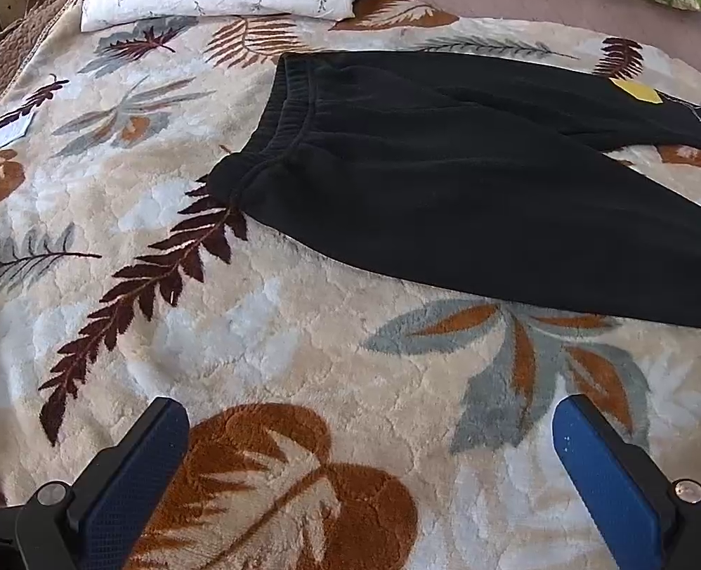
Input: What's the depth of point 210,299 in this frame?
[A] 23.0 cm [B] 10.6 cm
Output: A
Input: Tell me the distance from the viewpoint to point 47,476.
[A] 16.2 cm [B] 7.4 cm [C] 35.5 cm
Output: A
Input: Would you say point 259,501 or point 318,257 is farther from the camera?
[A] point 318,257 [B] point 259,501
Output: A
Input: For this image, determine the depth of point 239,5.
[A] 155.3 cm [B] 42.7 cm [C] 81.4 cm [D] 296.1 cm
Output: B
Input: What's the depth of point 168,88 in this frame?
[A] 17.8 cm [B] 37.6 cm [C] 79.3 cm [D] 167.1 cm
Output: B
Input: Point 577,382 — depth?
[A] 3.1 cm [B] 10.6 cm [C] 5.7 cm [D] 19.8 cm
Output: D
